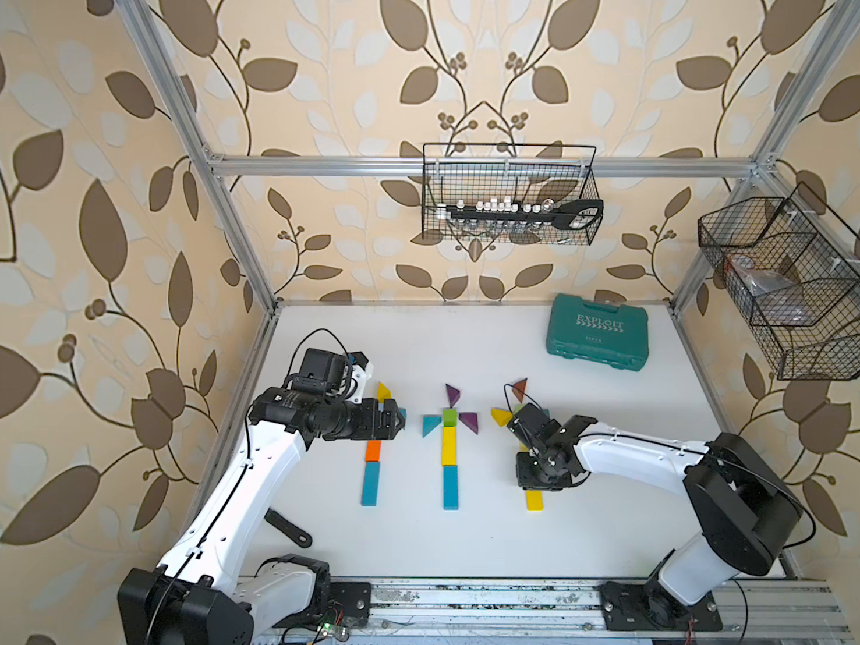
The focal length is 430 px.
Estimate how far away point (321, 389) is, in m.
0.596
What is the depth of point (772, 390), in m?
0.920
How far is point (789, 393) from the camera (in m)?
0.882
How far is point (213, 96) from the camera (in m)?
0.851
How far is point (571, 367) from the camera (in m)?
1.086
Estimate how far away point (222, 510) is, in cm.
43.9
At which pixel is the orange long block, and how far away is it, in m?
(374, 449), 0.949 m
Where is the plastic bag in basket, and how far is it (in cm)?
(781, 299), 71.3 cm
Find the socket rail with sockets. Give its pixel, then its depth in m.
(575, 213), 0.837 m
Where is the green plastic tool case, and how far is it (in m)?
(577, 329), 1.109 m
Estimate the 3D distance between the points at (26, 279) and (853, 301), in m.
1.212
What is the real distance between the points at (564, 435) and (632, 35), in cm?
71.7
